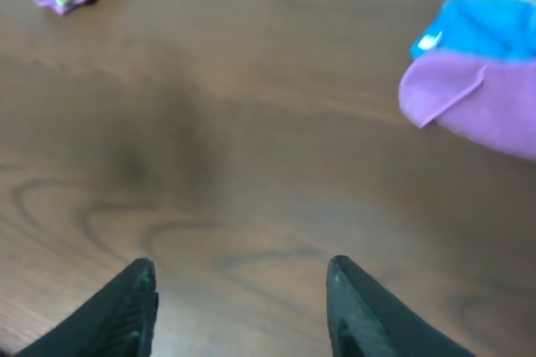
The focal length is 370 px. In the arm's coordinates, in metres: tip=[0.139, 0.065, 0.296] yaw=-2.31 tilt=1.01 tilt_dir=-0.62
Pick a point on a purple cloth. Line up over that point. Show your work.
Purple cloth: at (515, 105)
Where the gripper would land: below the image
Offset right in the image ≈ 0.260 m
Offset up in the image ≈ 0.239 m
Image right, in the arm's axes = (cos(yaw), sin(yaw)) = (cos(-2.31), sin(-2.31)) = (-0.674, -0.739)
Image up, in the arm's axes = (-sin(yaw), cos(yaw)) = (0.739, -0.674)
Move = offset right × image right + offset up × image up = 0.260 × (-0.674, -0.739) + 0.239 × (0.739, -0.674) = (0.001, -0.353) m
Target = tip + move = (0.139, 0.065) + (0.001, -0.353) = (0.140, -0.288) m
Distance to move = √(0.001² + (-0.353)²) = 0.353 m
Already lined up (within 0.02 m)? 0.353 ≥ 0.02, so no
